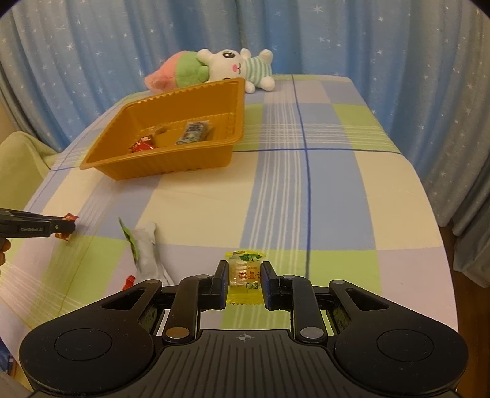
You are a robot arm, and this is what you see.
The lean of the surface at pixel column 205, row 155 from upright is 20 deg.
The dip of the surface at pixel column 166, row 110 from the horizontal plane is 79 deg.
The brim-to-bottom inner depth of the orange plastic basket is 66 millimetres.
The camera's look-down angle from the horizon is 47 deg.
